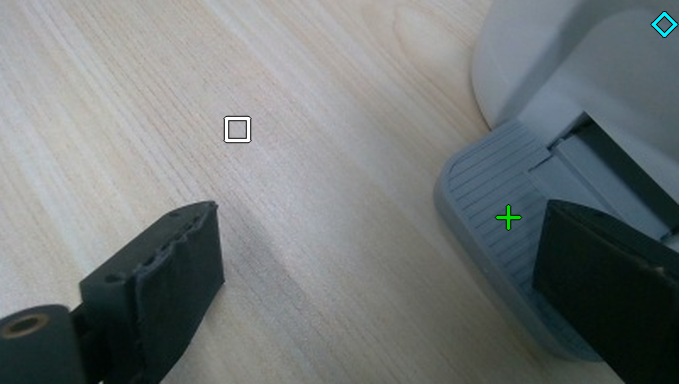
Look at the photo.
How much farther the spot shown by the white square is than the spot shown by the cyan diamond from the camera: 5 centimetres.
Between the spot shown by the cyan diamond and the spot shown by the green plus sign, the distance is 6 centimetres.
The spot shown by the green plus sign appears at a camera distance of 11 centimetres.
